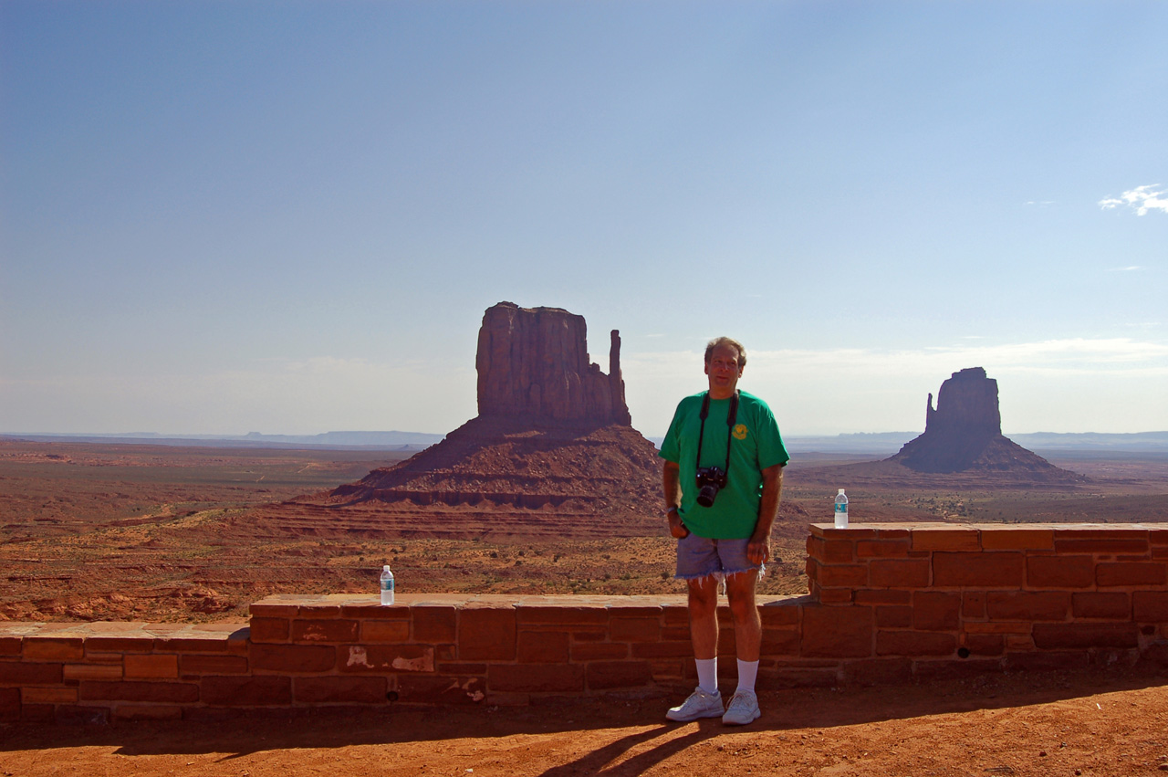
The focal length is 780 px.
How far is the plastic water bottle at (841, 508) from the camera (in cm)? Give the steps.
Opposite edges: (841, 488), (841, 528)
Actual size: about 29.3 cm
Size in pixels = 528 - 488 = 40 px
Depth = focal length * actual size / size in pixels = 780 * 29.3 / 40 = 571.4 cm
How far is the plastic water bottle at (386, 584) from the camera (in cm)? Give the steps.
Opposite edges: (387, 564), (387, 605)
Actual size: about 28.0 cm
Size in pixels = 605 - 564 = 41 px
Depth = focal length * actual size / size in pixels = 780 * 28.0 / 41 = 532.7 cm
